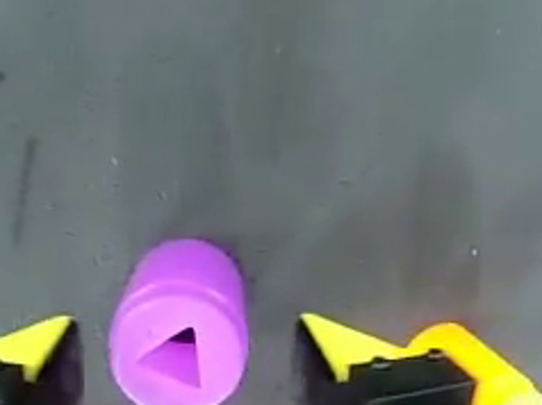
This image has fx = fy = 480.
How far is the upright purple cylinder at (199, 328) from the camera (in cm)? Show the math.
True size: about 3.0 cm
Edges: (110, 328), (247, 328)
Apparent size = 247 - 110 = 137 px
Distance from the camera = focal length * true size / apparent size = 480 * 3.0 / 137 = 10.5 cm
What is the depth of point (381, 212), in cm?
14.3
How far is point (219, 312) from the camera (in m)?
0.100
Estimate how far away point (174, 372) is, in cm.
10.1
